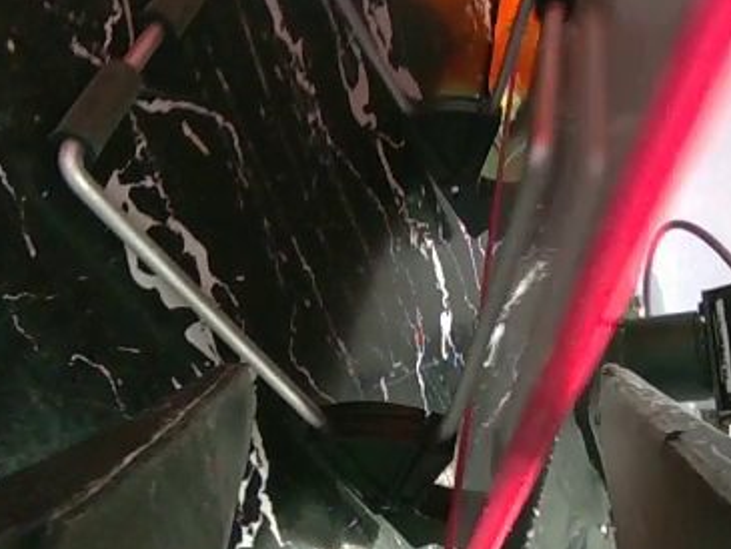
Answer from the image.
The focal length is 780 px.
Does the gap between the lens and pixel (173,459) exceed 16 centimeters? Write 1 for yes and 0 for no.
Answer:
0
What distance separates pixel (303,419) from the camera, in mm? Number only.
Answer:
235
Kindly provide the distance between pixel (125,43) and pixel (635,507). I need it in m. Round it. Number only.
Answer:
0.16
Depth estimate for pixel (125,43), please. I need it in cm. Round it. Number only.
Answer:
20
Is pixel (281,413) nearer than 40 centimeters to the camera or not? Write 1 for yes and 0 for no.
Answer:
1
